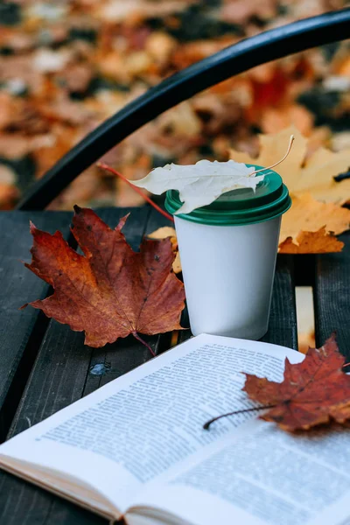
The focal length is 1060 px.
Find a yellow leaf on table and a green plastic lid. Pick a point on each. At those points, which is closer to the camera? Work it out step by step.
Yellow leaf on table: pixel (311, 243), depth ≈ 81.4 cm
Green plastic lid: pixel (240, 203), depth ≈ 67.2 cm
Depths: 67.2 < 81.4
Closer: green plastic lid
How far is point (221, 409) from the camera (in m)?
0.64
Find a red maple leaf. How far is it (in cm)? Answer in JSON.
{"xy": [108, 281], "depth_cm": 74.3}
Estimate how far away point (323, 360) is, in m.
0.65
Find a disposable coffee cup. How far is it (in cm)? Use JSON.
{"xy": [232, 257], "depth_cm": 69.5}
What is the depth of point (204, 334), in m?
0.73
